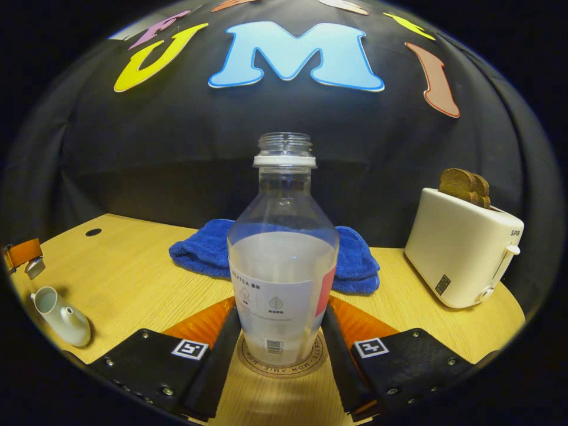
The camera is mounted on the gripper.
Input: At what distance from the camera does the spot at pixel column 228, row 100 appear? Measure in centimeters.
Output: That's 28.0 cm.
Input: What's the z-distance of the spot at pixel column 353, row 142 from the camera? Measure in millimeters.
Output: Around 296 mm.
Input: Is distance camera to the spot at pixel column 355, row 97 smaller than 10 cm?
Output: no
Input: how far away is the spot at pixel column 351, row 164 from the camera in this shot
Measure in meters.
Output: It's 0.311 m away.
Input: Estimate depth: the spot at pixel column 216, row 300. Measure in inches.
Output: About 7.5 in from the camera.
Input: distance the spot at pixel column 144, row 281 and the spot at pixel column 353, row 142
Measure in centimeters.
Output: It's about 42.5 cm.
